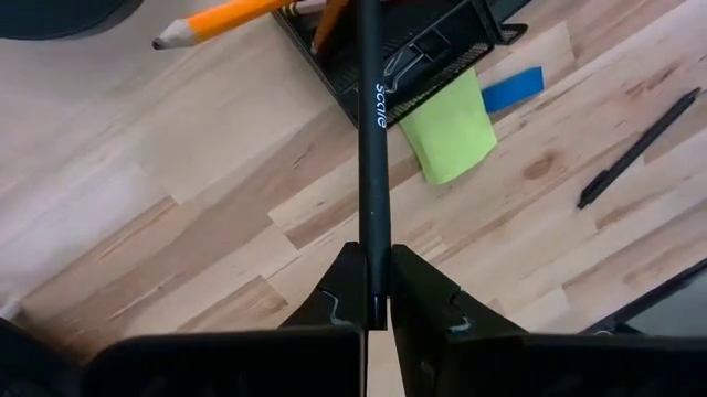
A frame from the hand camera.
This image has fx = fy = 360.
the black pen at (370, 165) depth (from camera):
10.4 cm
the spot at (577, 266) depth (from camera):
38.7 cm
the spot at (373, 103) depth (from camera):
10.7 cm
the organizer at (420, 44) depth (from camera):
24.9 cm
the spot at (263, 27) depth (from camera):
23.5 cm
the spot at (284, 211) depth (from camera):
29.2 cm
